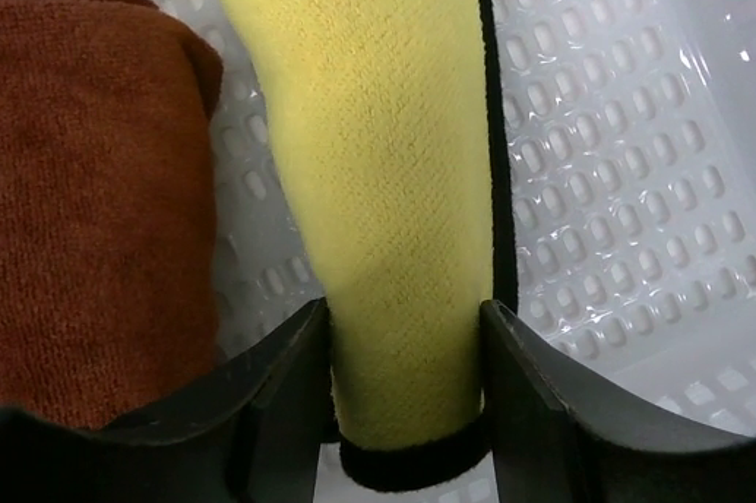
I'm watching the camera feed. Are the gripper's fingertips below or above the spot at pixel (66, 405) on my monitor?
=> above
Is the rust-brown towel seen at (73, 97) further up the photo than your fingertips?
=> yes
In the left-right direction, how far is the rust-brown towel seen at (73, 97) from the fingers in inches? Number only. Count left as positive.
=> 3.0
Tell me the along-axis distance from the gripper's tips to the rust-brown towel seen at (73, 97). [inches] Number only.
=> 1.2
